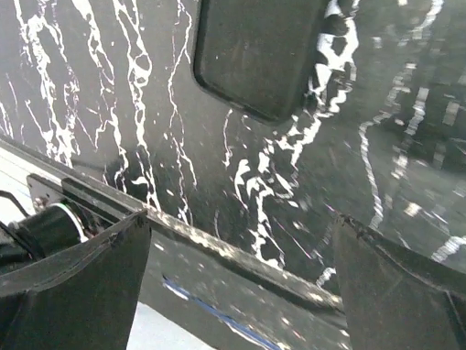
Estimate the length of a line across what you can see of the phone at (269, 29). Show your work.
Real span ≈ 7.1 cm
Edge pixels: (199, 19), (317, 37)
Span in the image = √((317 − 199)² + (37 − 19)²) = 119 px
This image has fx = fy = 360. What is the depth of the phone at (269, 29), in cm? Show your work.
Distance = focal length × real span ÷ span in the image = 360 × 7.1 ÷ 119 = 21.5 cm
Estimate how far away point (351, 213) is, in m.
0.23
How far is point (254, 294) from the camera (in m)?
0.32
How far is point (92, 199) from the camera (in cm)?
40.5
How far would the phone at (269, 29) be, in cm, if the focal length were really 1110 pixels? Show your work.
Distance = focal length × real span ÷ span in the image = 1110 × 7.1 ÷ 119 = 66.2 cm
